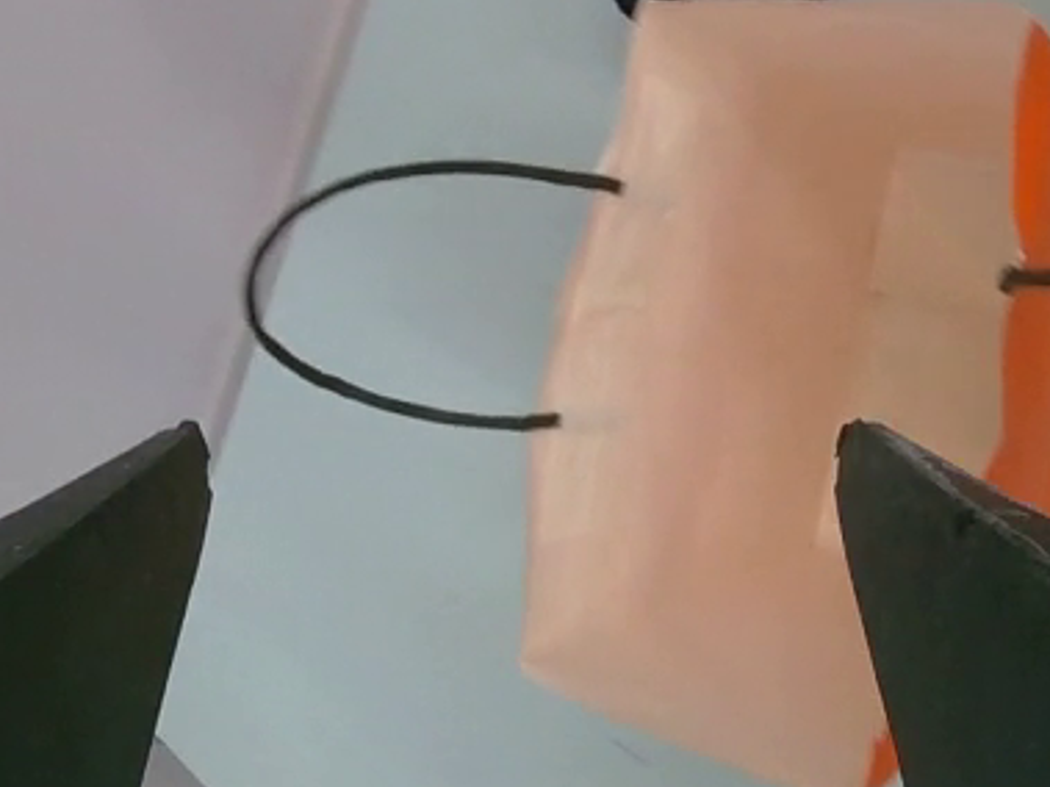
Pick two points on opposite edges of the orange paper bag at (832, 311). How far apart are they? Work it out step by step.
Physical span ≈ 20.8 cm
Endpoints: (727, 761), (906, 1)
Span in the image = √((906 - 727)² + (761 - 1)²) = 781 px
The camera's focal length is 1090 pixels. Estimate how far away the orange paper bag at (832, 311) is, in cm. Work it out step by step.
Depth = focal length · physical span / span in the image = 1090 · 20.8 / 781 = 29.0 cm
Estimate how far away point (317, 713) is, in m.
0.740
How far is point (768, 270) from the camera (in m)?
0.293
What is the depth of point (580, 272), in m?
0.337
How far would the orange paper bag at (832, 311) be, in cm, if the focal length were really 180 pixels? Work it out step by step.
Depth = focal length · physical span / span in the image = 180 · 20.8 / 781 = 4.8 cm
